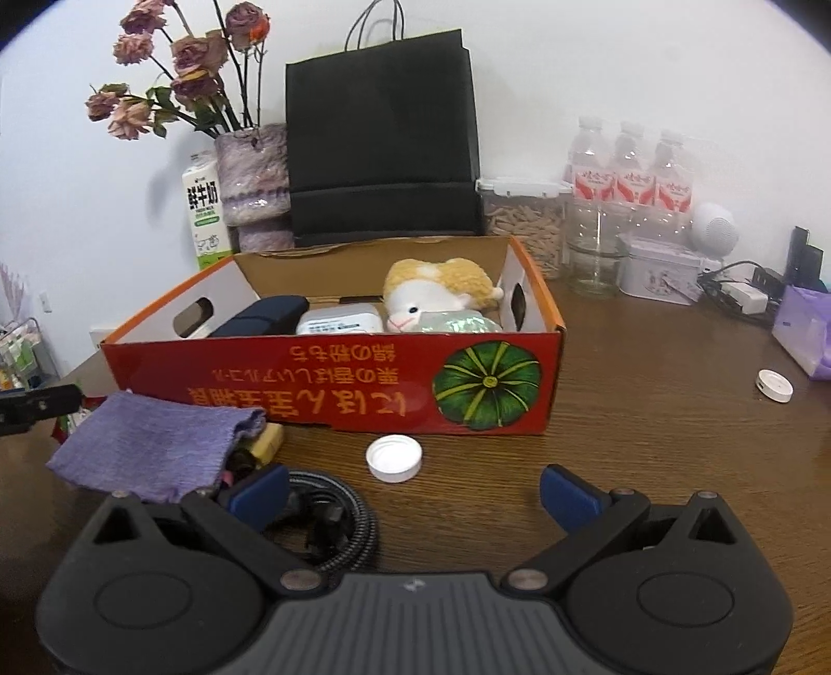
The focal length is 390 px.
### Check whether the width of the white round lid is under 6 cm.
Yes

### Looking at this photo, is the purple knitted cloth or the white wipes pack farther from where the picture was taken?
white wipes pack

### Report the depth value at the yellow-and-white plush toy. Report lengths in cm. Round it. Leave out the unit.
32

